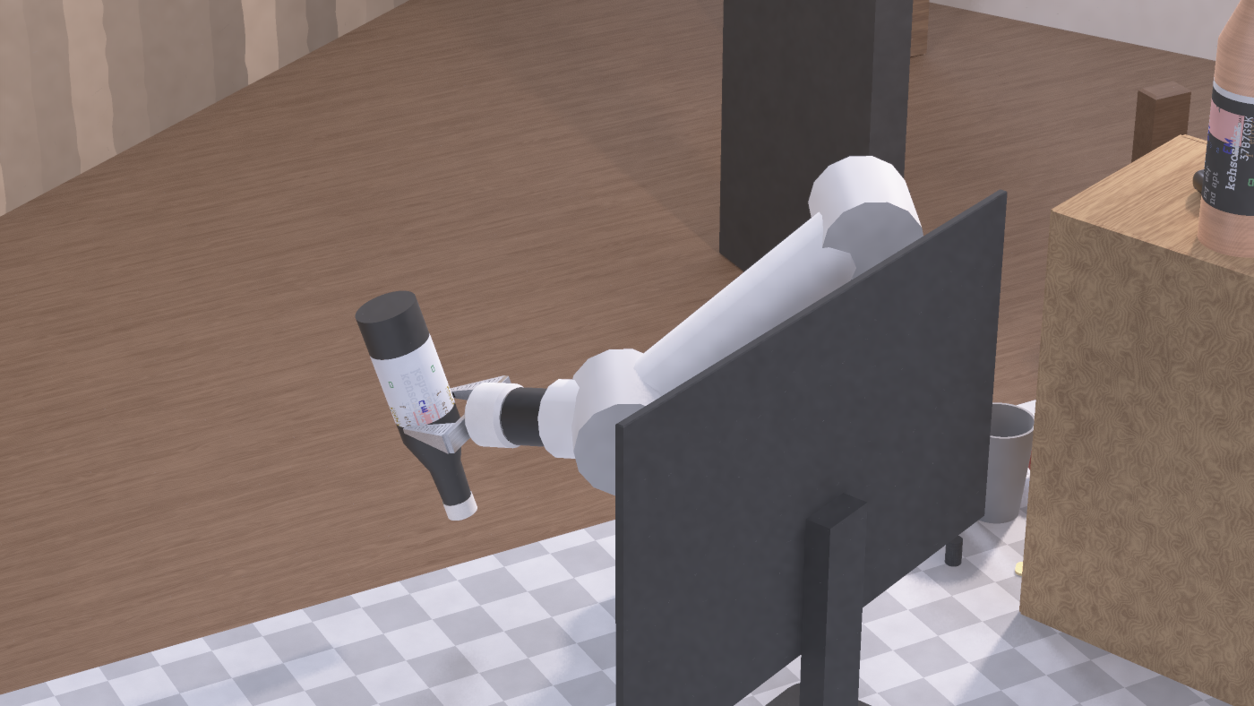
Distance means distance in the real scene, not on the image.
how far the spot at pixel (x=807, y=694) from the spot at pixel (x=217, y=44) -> 3.59 m
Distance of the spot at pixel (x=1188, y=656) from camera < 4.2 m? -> yes
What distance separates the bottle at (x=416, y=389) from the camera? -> 2.61 m
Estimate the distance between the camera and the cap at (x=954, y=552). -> 2.78 m
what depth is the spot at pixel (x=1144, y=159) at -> 2.61 m
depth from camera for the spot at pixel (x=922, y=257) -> 2.36 m
